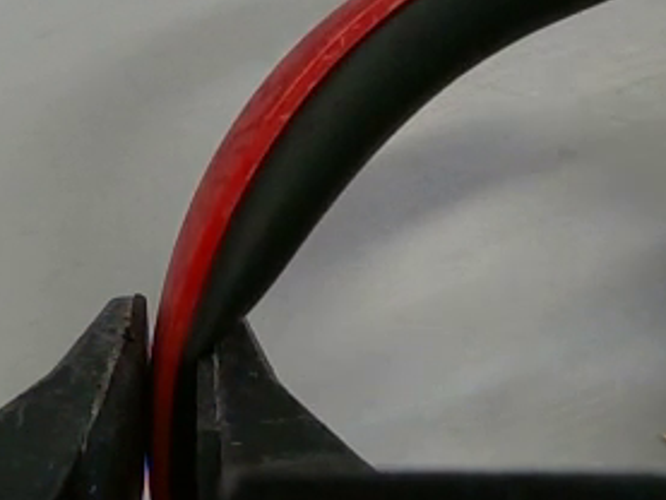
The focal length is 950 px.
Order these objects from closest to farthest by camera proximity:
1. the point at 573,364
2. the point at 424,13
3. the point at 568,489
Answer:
1. the point at 568,489
2. the point at 424,13
3. the point at 573,364

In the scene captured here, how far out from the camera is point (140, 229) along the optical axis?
275 mm

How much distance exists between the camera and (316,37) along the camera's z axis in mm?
126

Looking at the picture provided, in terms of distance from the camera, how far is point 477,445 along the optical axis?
269mm

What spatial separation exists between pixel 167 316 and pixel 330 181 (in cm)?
2.7

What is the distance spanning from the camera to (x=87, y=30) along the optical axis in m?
0.278

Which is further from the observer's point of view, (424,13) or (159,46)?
(159,46)

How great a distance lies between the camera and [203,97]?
276 mm

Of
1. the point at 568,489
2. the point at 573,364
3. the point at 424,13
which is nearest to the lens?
the point at 568,489

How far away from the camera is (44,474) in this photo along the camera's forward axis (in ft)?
0.254

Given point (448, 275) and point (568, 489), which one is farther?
point (448, 275)

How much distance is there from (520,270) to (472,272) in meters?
0.013

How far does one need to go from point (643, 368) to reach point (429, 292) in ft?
0.197

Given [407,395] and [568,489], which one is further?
[407,395]

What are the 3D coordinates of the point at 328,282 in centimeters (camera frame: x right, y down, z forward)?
(-0.2, 0.9, 27.2)

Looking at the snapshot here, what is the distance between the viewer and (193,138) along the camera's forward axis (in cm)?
27.5

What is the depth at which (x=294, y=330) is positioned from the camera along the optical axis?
0.892 ft

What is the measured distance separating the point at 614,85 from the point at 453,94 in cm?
4.4

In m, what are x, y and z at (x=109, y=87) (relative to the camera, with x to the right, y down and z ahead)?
(-0.067, -0.049, 0.277)

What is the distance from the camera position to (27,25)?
279 mm

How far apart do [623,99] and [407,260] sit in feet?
0.243

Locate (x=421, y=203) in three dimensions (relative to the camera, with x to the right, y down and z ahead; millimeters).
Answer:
(24, -13, 272)

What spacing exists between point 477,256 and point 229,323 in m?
0.159
